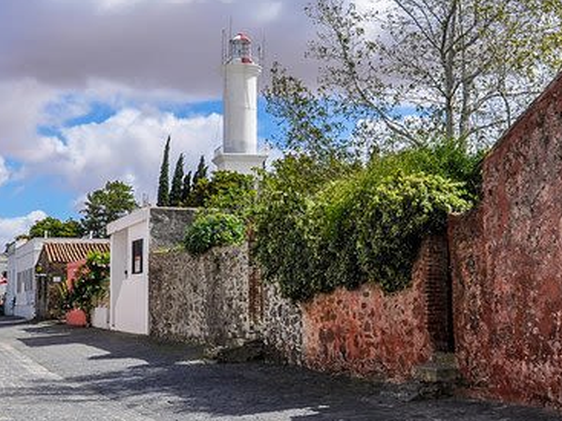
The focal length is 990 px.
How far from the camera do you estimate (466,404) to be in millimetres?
12251

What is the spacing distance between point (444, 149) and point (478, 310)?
9.82ft

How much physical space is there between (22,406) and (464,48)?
9.78 meters

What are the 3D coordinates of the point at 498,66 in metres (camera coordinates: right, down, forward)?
(3.86, -2.55, 17.47)

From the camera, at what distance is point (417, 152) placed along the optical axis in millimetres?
14926

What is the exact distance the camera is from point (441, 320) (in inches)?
542

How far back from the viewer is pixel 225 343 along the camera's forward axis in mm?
22692

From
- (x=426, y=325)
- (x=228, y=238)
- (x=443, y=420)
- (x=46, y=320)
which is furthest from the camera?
(x=46, y=320)

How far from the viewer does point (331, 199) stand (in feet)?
54.1

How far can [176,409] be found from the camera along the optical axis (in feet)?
42.0

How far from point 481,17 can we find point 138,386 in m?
8.68

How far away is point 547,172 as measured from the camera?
1150 cm

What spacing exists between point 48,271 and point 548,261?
133 feet

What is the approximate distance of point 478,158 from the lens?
49.4 ft

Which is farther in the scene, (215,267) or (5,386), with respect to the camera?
(215,267)

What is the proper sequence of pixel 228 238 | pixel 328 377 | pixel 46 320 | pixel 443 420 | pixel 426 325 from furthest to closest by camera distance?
pixel 46 320
pixel 228 238
pixel 328 377
pixel 426 325
pixel 443 420

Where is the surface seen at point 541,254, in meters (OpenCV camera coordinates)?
(3.04, 0.52, 11.55)

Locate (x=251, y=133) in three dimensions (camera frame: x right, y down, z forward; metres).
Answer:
(-1.33, -3.50, 45.23)

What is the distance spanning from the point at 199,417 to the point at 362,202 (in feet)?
14.9

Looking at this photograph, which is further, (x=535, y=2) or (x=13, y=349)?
(x=13, y=349)

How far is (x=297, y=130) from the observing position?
60.8 ft

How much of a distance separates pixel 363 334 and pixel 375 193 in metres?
2.57

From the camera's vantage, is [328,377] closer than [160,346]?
Yes
